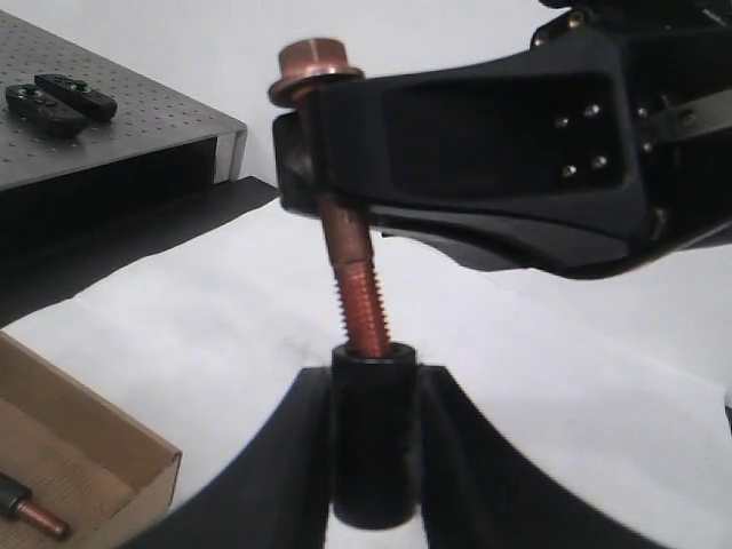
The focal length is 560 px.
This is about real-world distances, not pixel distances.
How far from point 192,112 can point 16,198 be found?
11.80 inches

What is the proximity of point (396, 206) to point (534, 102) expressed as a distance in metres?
0.037

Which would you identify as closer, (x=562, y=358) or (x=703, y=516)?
(x=703, y=516)

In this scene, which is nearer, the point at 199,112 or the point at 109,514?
the point at 109,514

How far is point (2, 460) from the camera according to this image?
1.113ft

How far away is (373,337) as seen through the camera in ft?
0.357

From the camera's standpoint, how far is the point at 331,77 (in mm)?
111

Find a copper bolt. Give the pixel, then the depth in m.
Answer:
(350, 286), 0.111 m

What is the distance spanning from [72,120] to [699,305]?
68.9 cm

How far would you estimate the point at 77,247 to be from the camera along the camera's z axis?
0.545 m

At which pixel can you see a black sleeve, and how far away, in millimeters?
[372,456], 104 millimeters

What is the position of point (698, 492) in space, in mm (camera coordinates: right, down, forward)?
(285, 209, 490)

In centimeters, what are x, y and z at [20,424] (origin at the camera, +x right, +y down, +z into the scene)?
(-22.0, 11.1, 36.2)

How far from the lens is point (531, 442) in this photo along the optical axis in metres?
0.487

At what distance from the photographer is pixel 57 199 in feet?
1.737

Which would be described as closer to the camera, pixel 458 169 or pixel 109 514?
pixel 458 169

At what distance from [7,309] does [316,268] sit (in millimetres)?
287

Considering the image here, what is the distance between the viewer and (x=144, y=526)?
1.031 feet

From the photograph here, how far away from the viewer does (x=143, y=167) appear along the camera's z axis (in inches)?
24.35
